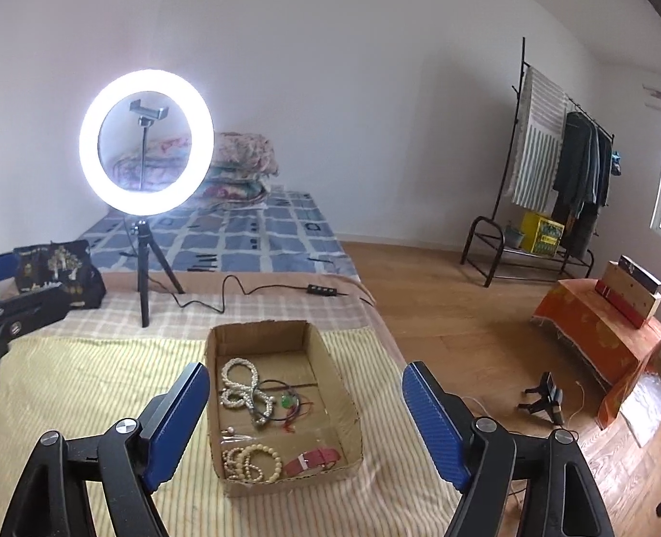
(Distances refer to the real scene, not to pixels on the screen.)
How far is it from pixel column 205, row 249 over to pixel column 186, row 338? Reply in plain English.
Close to 441mm.
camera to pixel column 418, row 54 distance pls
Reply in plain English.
That's 1447mm.
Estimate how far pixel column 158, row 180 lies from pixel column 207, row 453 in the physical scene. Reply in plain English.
Straight line: 440mm.
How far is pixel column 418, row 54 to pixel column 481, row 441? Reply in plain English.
About 2037mm apart.
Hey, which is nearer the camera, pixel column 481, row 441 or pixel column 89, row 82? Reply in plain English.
Pixel column 481, row 441, it seems.
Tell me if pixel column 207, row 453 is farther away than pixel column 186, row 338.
Nope.
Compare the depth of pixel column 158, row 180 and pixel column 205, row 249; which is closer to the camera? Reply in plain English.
pixel column 158, row 180
